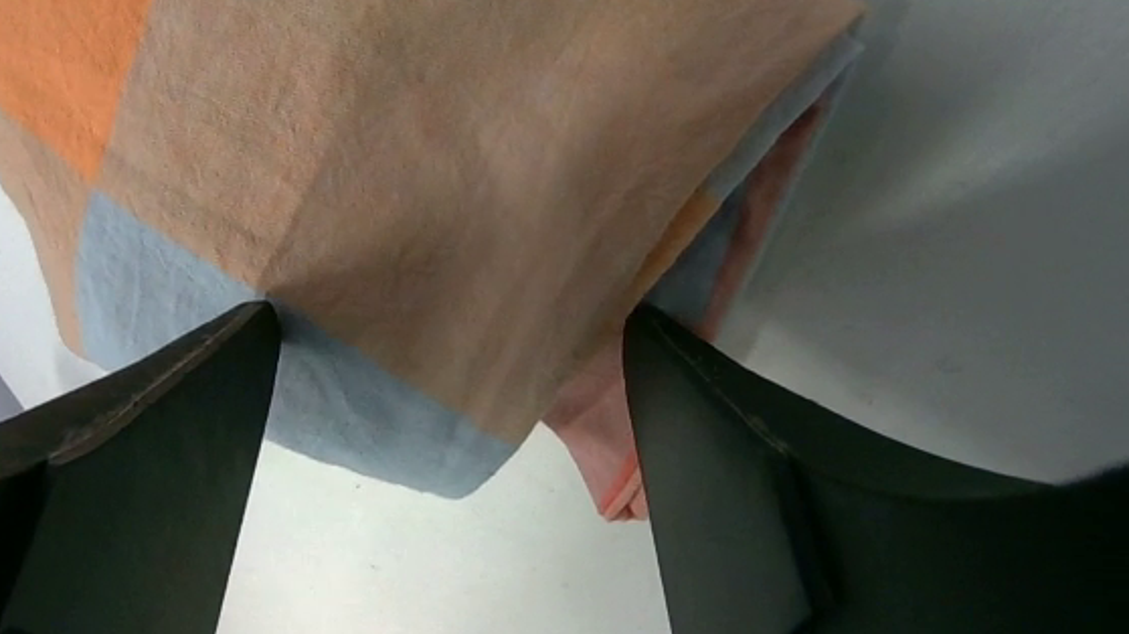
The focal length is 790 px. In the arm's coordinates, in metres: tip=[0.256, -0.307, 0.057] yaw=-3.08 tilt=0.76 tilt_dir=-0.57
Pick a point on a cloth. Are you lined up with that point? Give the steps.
Cloth: at (292, 39)
Where the gripper would land if lowered vertically: (450, 319)
Error right in the picture ≈ -0.025 m
Error up in the picture ≈ 0.052 m
Picture right, in the arm's axes = (cos(yaw), sin(yaw)) = (cos(-3.08), sin(-3.08)) = (-0.998, -0.062)
Picture up, in the arm's axes = (-sin(yaw), cos(yaw)) = (0.062, -0.998)
Move = error right × picture right + error up × picture up = -0.025 × (-0.998, -0.062) + 0.052 × (0.062, -0.998) = (0.028, -0.050) m
New position = tip + move = (0.256, -0.307) + (0.028, -0.050) = (0.284, -0.357) m
Distance to move = √(0.028² + (-0.050)²) = 0.057 m
Lined up (within 0.02 m)? 0.057 ≥ 0.02, so no
